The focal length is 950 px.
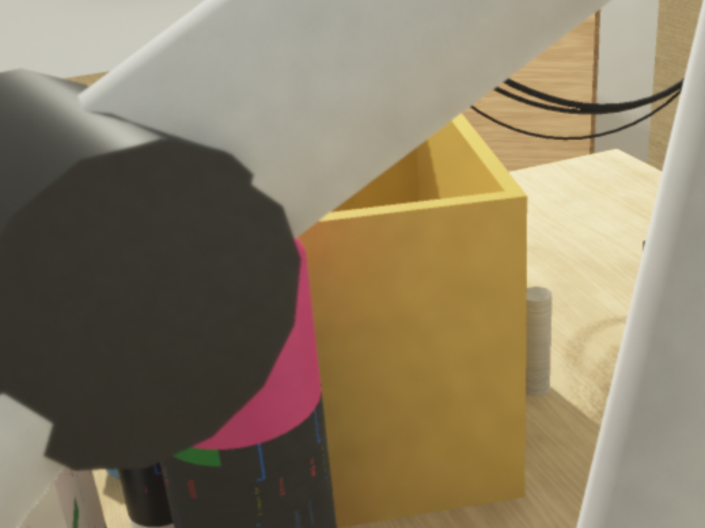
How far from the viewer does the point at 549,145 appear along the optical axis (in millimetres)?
2067

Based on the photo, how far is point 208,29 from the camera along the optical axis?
0.232 m

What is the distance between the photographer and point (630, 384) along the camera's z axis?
0.310 m

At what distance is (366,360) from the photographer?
57.0 centimetres

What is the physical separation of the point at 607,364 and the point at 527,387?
0.081 m

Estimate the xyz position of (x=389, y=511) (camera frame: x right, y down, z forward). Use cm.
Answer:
(2.4, 16.3, 62.3)

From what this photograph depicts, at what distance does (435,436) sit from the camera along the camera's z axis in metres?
0.602

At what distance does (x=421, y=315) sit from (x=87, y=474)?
21.0cm

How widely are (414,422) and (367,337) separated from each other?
0.235 ft

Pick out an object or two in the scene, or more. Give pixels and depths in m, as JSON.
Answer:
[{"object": "cylinder", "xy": [538, 341], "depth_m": 0.715}]

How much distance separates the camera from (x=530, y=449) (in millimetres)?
679

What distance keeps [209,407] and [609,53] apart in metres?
2.693

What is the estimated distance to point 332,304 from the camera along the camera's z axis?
0.550 meters

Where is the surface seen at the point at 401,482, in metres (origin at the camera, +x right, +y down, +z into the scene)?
(0.032, 0.142, 0.614)

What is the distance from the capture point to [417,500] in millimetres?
622
